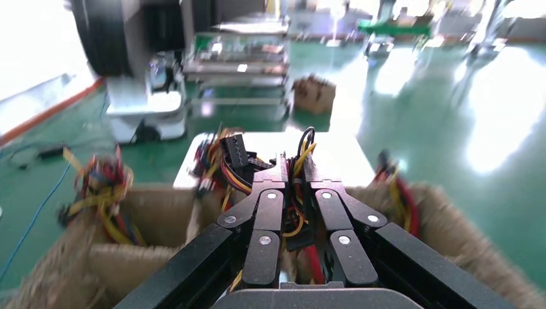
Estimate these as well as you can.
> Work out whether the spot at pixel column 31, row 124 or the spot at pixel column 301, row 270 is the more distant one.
spot at pixel column 31, row 124
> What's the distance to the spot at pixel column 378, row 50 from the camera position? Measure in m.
5.65
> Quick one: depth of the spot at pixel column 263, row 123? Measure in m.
2.82
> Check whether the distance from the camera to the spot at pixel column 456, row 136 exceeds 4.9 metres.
no
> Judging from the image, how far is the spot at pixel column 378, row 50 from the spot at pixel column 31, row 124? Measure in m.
5.68
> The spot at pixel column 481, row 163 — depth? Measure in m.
2.34
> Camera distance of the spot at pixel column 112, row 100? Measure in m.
2.29
